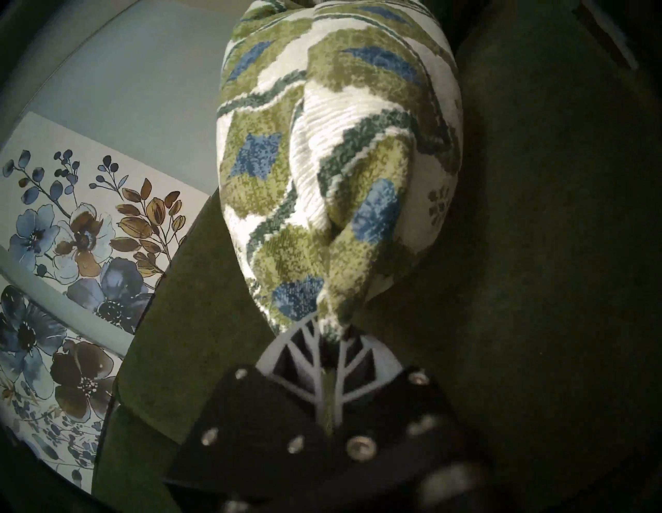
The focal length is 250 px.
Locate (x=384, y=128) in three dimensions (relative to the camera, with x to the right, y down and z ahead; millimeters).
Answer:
(20, -48, 90)

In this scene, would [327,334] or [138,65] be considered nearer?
[327,334]

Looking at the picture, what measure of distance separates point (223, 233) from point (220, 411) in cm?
62.6

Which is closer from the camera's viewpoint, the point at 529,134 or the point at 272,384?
the point at 272,384

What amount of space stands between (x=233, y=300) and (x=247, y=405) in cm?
53.2

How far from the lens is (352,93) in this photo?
9.2cm

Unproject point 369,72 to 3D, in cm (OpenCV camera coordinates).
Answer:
(1.6, -7.4, 9.3)

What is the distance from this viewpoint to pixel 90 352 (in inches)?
28.93

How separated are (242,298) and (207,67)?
1361mm

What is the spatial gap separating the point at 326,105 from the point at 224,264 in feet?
1.865

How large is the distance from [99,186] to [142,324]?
2.354 ft

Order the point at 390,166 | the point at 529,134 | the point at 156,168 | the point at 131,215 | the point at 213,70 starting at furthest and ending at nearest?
the point at 213,70 → the point at 156,168 → the point at 131,215 → the point at 529,134 → the point at 390,166

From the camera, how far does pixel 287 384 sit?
0.257 feet

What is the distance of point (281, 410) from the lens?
0.066 metres

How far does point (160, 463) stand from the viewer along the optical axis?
44.5 centimetres

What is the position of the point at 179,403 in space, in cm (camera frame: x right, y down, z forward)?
(-32.7, 31.6, 48.7)

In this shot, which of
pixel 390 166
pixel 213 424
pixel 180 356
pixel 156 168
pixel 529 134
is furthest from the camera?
pixel 156 168

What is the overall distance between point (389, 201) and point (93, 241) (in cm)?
117.6

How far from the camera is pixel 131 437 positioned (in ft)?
1.540

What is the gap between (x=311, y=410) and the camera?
0.236 feet

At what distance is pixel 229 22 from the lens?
4.285ft

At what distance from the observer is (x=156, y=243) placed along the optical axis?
0.902 metres

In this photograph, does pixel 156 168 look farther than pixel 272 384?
Yes
